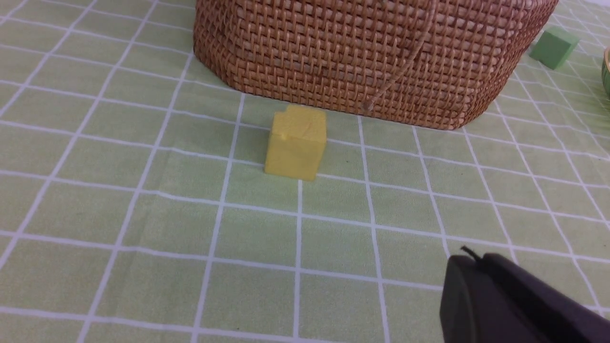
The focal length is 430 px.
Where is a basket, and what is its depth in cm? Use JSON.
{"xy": [371, 53], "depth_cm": 30.7}
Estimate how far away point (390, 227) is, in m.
0.274
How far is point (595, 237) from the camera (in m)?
0.331
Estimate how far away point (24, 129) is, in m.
0.244
